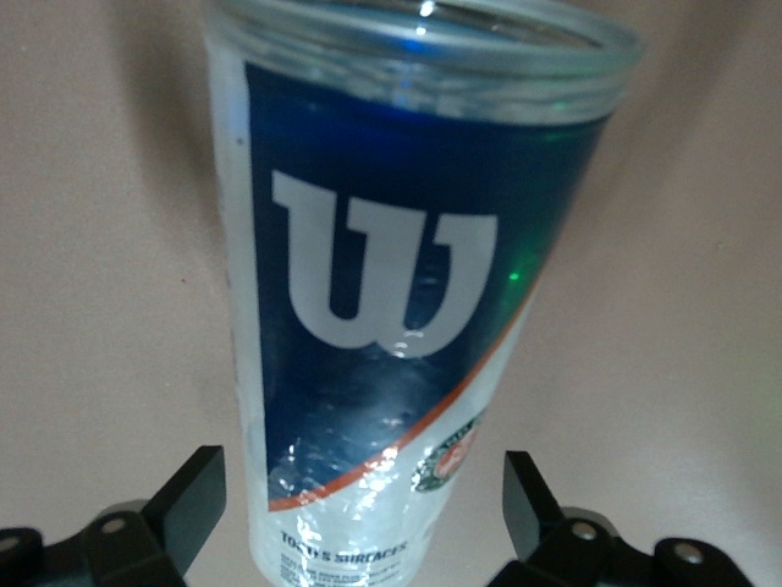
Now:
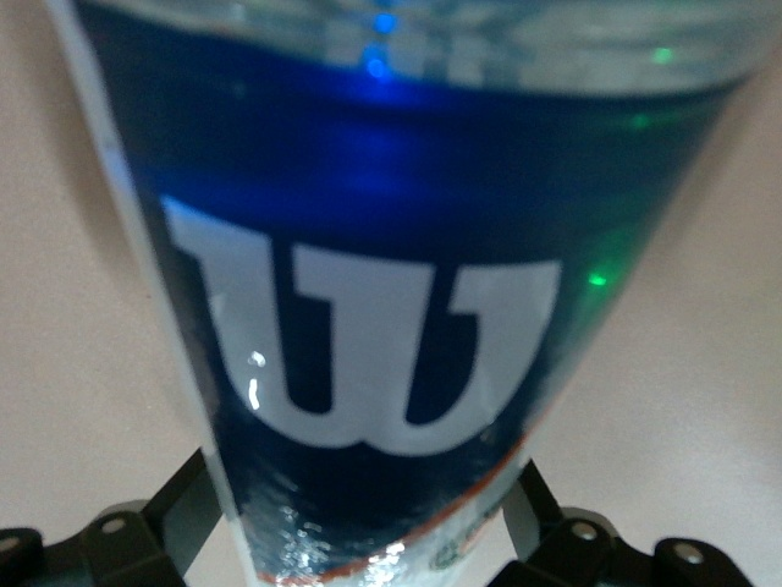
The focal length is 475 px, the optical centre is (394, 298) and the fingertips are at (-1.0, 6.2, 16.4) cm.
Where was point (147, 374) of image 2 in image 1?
[170, 353]
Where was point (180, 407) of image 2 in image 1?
[194, 386]
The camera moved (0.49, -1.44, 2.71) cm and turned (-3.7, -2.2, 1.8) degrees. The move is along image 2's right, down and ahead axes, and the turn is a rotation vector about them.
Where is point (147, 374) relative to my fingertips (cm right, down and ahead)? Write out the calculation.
Same point in image 1: (170, 353)
Lens distortion: small
Corrected for the turn = (170, 353) rotated by (3.7, 2.2, -1.8) degrees = (194, 328)
Disparity in x = 194 - 147 = 47 px
Pixels from centre = 194 - 394 = -200 px
Depth = (focal length * move right - pixels from centre * move ahead) / disparity = (475 * 0.49 - (-200) * 2.71) / 47 = (232.75 - (-542)) / 47 = 774.75 / 47 = 16.5 cm
Right of the camera = (x - centre x) * depth / focal length = (147 - 394) * 16.5 / 475 = -8.6 cm
Down from the camera = (y - centre y) * depth / focal length = (374 - 298) * 16.5 / 475 = 2.6 cm
From the fingertips = (right, down, depth) - fingertips = (-8.6, 2.6, 16.5) - (-1.0, 6.2, 16.4) = (-7.6, -3.6, 0.1) cm
Is that point where the fingertips would close? no
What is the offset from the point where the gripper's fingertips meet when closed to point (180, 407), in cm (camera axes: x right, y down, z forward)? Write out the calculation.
Same point in image 1: (194, 386)
Lens distortion: small
Corrected for the turn = (194, 386) rotated by (3.7, 2.2, -1.8) degrees = (219, 359)
Disparity in y = 359 - 407 = -48 px
Pixels from centre = 359 - 298 = 61 px
Depth = (focal length * move down - pixels from centre * move ahead) / disparity = (475 * (-1.44) - 61 * 2.71) / (-48) = (-684 - 165.31) / (-48) = -849.31 / (-48) = 17.7 cm
Right of the camera = (x - centre x) * depth / focal length = (180 - 394) * 17.7 / 475 = -8.0 cm
Down from the camera = (y - centre y) * depth / focal length = (407 - 298) * 17.7 / 475 = 4.1 cm
From the fingertips = (right, down, depth) - fingertips = (-8.0, 4.1, 17.7) - (-1.0, 6.2, 16.4) = (-7.0, -2.1, 1.3) cm
Is that point where the fingertips would close? no
